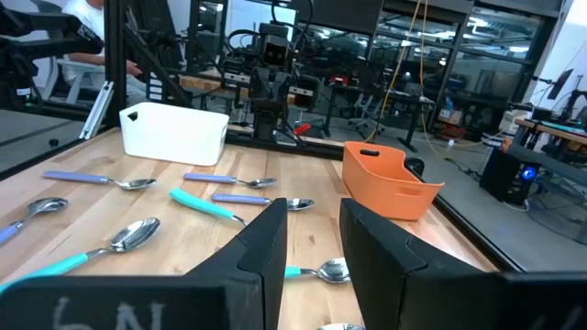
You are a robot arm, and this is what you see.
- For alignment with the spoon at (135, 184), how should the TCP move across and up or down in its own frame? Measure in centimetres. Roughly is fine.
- To center the spoon at (135, 184) on the tool axis, the gripper moves 24cm to the left and 13cm down.
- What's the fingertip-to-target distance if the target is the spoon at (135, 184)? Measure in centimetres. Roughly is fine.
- My estimate: 40cm.
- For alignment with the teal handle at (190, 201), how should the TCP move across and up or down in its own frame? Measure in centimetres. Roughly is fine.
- The gripper should go 15cm to the left and 14cm down.
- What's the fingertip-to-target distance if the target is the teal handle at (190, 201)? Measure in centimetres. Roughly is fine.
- My estimate: 34cm.
